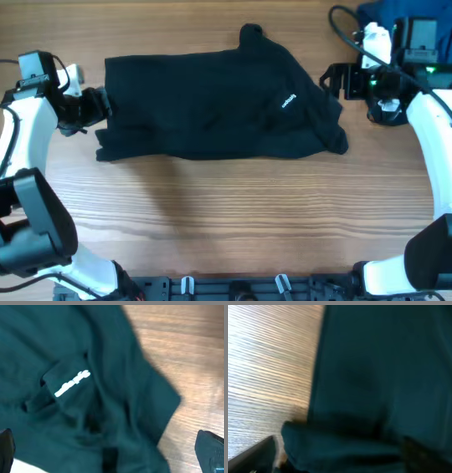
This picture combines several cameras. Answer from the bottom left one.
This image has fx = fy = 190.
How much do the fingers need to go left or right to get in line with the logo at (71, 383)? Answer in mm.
It comes to 57 mm left.
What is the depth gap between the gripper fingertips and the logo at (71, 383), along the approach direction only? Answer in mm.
It's 176 mm.
